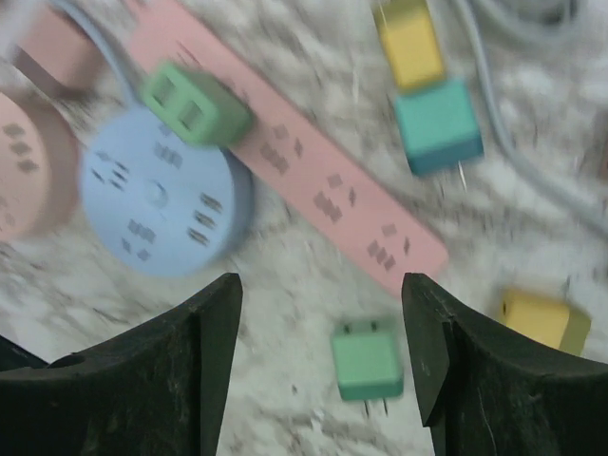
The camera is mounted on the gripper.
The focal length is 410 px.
Input: Give me the direct distance from the spot at column 381, row 271 to the spot at column 69, row 315.
A. 800mm
B. 143mm
C. 254mm
D. 451mm
Output: C. 254mm
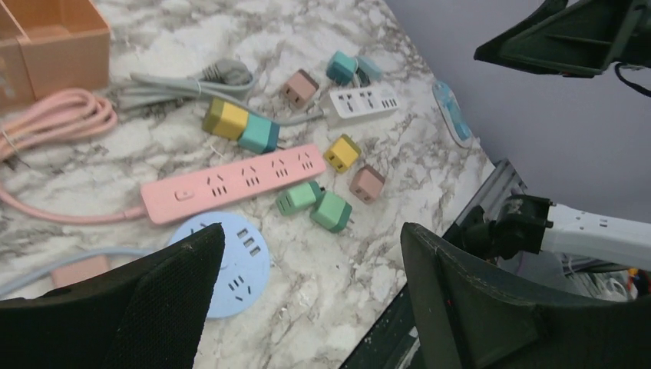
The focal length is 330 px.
Input: Give me the direct distance from the spot at column 560, row 229 to the spot at column 357, row 90.
A. 370mm
B. 175mm
Output: A. 370mm
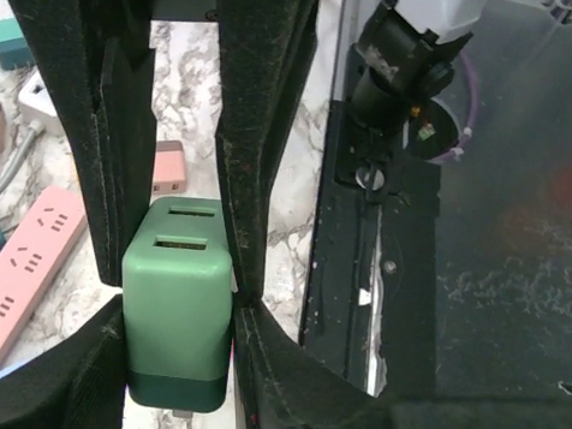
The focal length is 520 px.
Input: Give me the direct distance from the spot at column 146, row 215 to the spot at column 89, row 24.
A. 54mm
B. 30mm
Output: A. 54mm
